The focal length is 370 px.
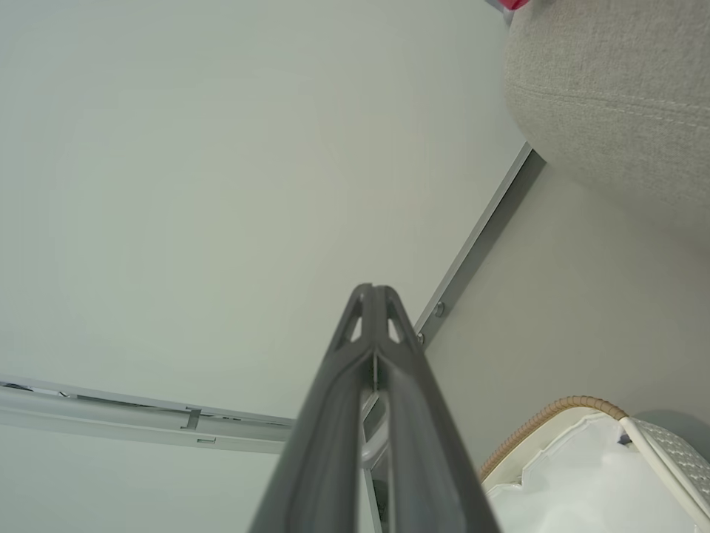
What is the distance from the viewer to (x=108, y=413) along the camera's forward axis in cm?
71.5

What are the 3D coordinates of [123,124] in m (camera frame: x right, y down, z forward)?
(-0.357, -0.219, 0.554)

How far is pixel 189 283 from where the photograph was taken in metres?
0.71

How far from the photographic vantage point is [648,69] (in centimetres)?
19.0

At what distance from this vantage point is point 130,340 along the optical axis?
764 mm

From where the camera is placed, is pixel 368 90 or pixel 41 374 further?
pixel 41 374

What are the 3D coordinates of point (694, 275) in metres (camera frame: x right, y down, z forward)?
(0.412, 0.010, 0.419)

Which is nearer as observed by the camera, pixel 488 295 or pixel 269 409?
pixel 488 295

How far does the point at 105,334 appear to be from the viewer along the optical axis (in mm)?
748

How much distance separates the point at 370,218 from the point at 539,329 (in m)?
0.36

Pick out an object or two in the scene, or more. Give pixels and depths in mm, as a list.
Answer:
- basket [554,414]: 392 mm

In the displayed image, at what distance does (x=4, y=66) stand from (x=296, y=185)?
443 millimetres

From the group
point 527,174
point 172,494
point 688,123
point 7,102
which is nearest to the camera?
point 688,123

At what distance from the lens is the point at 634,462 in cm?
38.0

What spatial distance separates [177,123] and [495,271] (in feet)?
2.14

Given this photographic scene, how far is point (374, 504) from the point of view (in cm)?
76.7

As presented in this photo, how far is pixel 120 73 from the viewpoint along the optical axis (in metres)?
0.52

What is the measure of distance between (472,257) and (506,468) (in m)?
0.49
